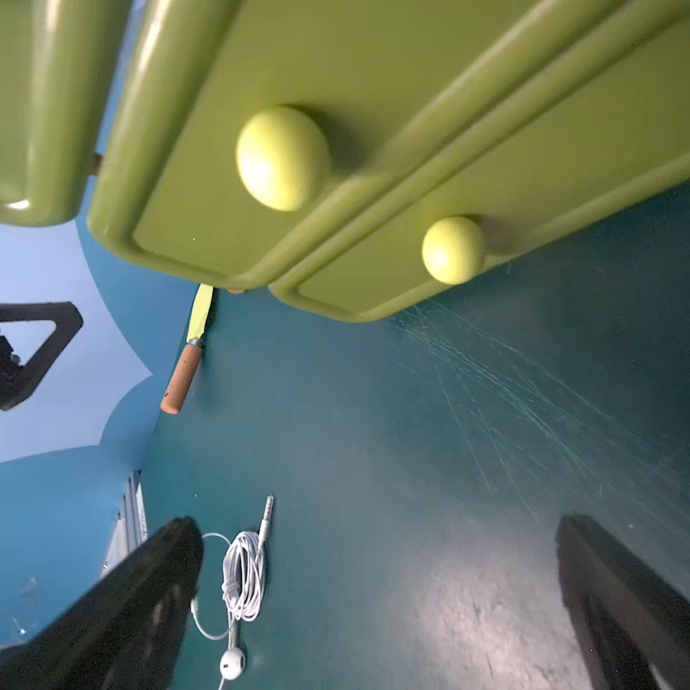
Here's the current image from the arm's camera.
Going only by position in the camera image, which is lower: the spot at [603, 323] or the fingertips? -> the fingertips
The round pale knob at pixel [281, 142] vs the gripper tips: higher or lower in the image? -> higher
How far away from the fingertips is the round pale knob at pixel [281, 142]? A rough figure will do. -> 10cm
